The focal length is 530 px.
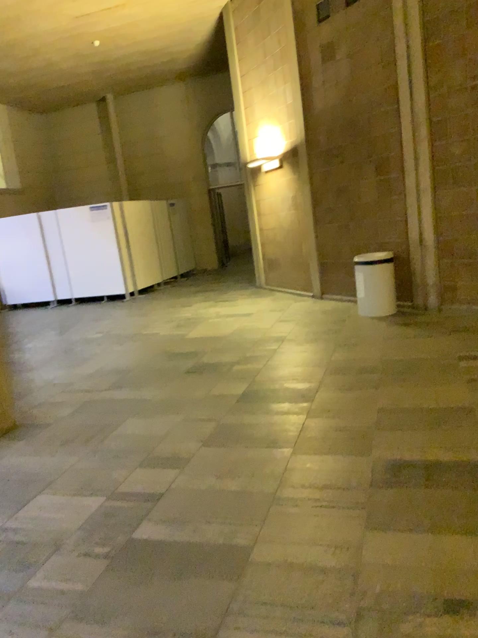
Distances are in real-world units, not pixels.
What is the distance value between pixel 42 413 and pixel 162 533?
7.21 ft

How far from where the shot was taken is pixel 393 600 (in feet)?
6.14

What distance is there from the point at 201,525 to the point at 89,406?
7.06ft

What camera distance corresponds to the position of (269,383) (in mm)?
4391

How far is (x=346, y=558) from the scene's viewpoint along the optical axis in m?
2.12

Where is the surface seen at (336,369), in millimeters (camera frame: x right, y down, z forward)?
(842, 487, 4551)

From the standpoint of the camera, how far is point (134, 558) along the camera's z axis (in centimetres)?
230

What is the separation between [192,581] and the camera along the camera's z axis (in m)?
2.11

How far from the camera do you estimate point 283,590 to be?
1985mm

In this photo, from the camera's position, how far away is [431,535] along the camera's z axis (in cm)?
219

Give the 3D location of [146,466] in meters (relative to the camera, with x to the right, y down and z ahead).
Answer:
(-0.54, 0.92, 3.17)

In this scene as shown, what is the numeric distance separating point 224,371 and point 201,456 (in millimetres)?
1685

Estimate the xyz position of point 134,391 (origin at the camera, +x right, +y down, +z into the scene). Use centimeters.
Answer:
(-90, 69, 460)

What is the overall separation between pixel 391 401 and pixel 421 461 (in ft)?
3.00

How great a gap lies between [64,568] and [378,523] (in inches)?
54.0

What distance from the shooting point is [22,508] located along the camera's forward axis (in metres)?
2.85

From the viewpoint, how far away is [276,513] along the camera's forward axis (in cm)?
250

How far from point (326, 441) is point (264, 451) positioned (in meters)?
0.38
